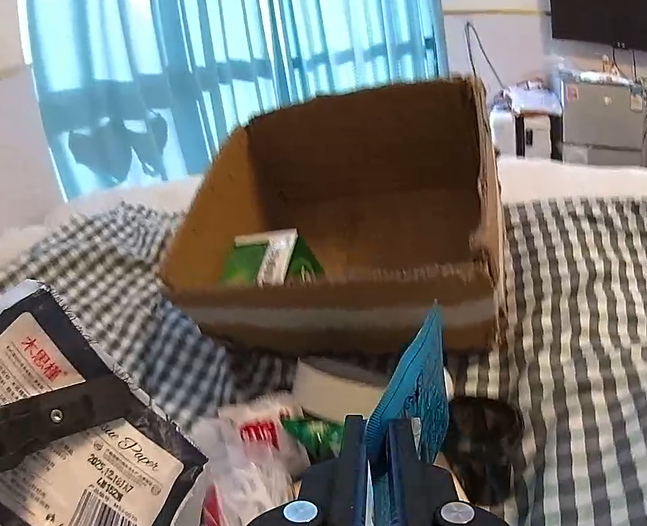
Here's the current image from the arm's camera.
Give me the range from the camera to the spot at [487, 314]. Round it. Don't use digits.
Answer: Twenty-eight centimetres.
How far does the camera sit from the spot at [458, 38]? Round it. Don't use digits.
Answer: One hundred eighty-two centimetres.
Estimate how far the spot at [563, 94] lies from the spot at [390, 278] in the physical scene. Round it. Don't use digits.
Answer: One hundred sixty-eight centimetres.
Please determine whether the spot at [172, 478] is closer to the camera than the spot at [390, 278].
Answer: Yep.
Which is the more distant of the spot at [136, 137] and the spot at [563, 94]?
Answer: The spot at [563, 94].
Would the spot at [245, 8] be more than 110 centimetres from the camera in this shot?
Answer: Yep.
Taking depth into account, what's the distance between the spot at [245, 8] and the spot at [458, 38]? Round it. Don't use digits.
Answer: One hundred six centimetres.
